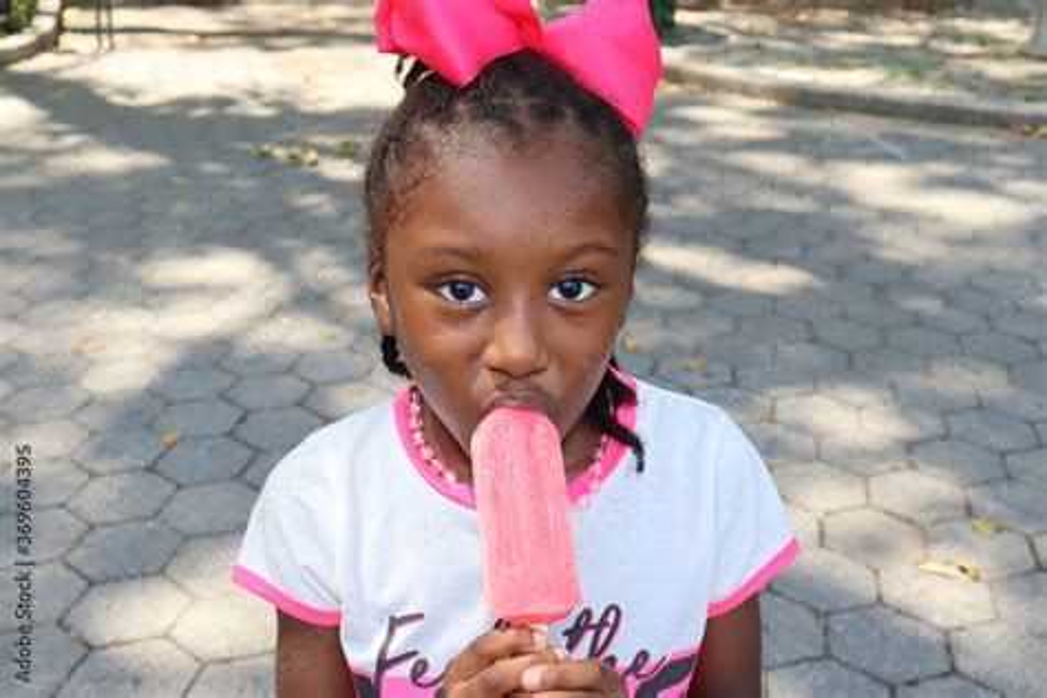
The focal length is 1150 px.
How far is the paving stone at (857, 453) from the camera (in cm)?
457.0
